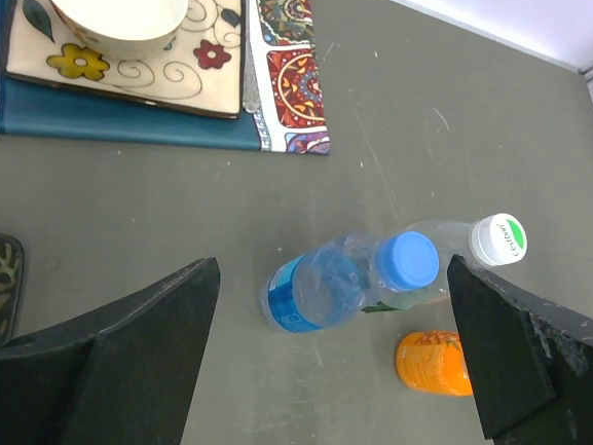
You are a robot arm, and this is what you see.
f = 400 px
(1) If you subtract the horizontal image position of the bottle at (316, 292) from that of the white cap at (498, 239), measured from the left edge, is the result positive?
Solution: yes
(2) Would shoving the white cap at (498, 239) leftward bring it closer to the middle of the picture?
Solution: yes
